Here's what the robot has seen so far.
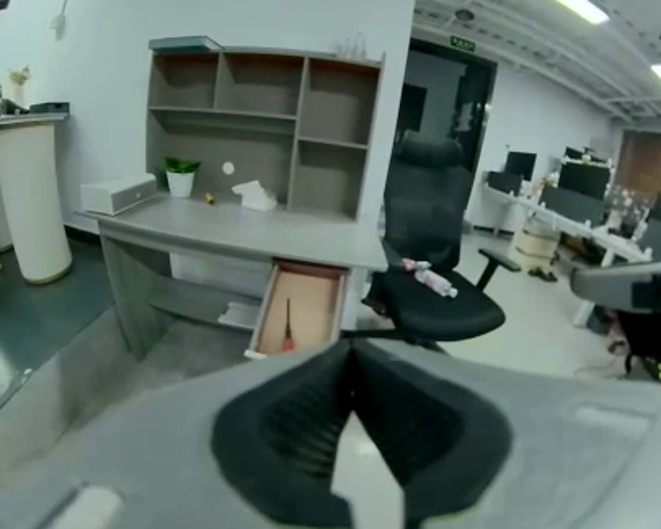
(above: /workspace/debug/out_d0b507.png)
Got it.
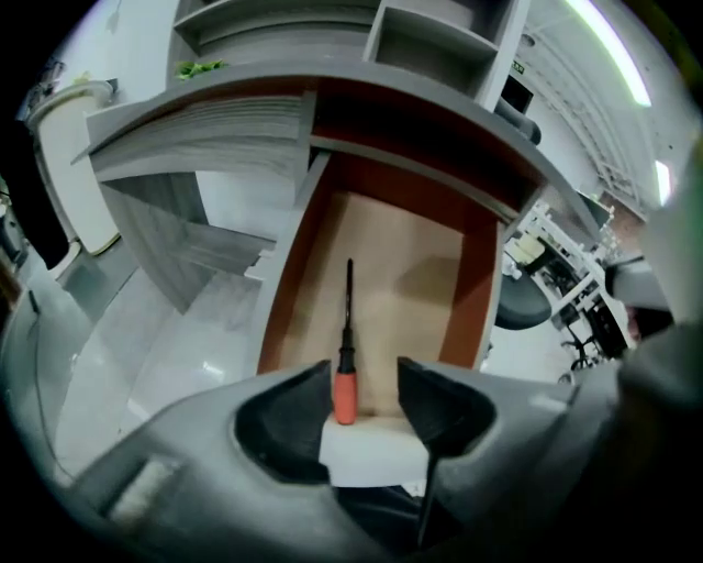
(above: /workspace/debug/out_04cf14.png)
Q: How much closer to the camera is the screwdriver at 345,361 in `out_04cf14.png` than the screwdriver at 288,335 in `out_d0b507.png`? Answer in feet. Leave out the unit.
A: 1.6
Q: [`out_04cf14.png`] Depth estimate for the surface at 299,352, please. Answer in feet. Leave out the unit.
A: 0.5
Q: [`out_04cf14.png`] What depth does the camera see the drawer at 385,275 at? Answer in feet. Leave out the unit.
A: 0.6
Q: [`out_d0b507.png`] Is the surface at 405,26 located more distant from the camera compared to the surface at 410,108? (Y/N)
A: N.
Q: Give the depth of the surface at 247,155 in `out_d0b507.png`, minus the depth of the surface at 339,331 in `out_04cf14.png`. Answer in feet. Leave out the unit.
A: 2.4
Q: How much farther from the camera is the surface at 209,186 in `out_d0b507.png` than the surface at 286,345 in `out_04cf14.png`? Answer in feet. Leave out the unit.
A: 2.6
